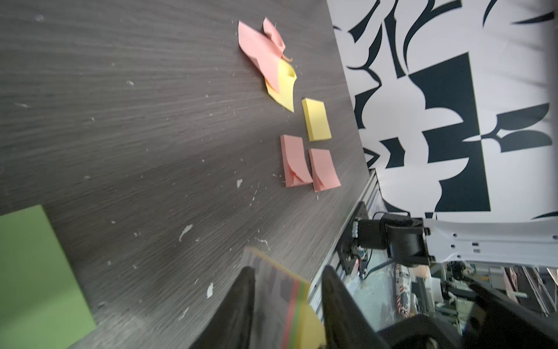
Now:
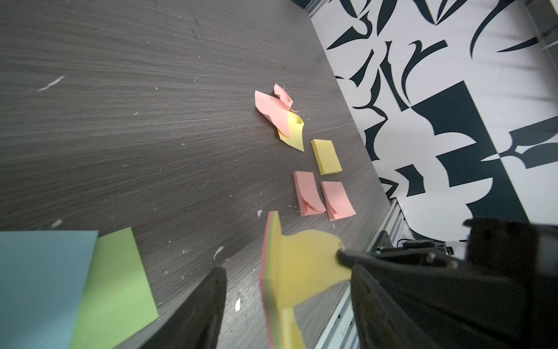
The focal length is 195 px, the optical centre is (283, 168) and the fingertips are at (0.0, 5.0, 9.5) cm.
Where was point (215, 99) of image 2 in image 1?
[182, 22]
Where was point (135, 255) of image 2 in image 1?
[54, 246]
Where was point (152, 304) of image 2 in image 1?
[86, 311]
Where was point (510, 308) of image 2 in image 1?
out of view
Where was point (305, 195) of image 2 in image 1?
[291, 163]
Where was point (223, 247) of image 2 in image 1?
[191, 225]
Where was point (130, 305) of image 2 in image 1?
[55, 313]
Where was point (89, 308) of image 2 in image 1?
out of view
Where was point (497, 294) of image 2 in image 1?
out of view
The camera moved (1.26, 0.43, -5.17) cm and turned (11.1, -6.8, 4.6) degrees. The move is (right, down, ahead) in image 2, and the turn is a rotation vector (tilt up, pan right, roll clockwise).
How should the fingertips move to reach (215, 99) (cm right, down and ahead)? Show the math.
Match in image 1: (182, 22)
Lens distortion: small, but non-square pixels can throw off triangulation
Depth by eye ≈ 29.0 cm
Right of the camera ≈ -10.2 cm
Down from the camera ≈ -9.6 cm
Offset = (right, down, depth) - fingertips = (-10.2, -9.6, 29.0) - (0.0, 5.0, 9.5) = (-10.2, -14.6, 19.5) cm
Would the fingertips close on that exact spot? no
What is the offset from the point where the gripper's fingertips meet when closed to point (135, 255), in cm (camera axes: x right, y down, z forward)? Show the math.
Match in image 1: (54, 246)
Lens distortion: small
With the camera's turn undone = (54, 246) rotated by (-11.1, 6.8, -4.6) degrees = (91, 298)
Shift in x = 91 - 135 = -44 px
Pixels from centre = 91 - 283 = -192 px
Depth = (focal length * move right - pixels from centre * move ahead) / shift = (195 * 1.26 - (-192) * (-5.17)) / (-44) = (245.7 - 992.64) / (-44) = -746.94 / (-44) = 17.0 cm
Right of the camera ≈ -13.0 cm
Down from the camera ≈ 7.2 cm
Offset = (right, down, depth) - fingertips = (-13.0, 7.2, 17.0) - (0.0, 5.0, 9.5) = (-13.0, 2.2, 7.5) cm
Would the fingertips close on that exact spot? no
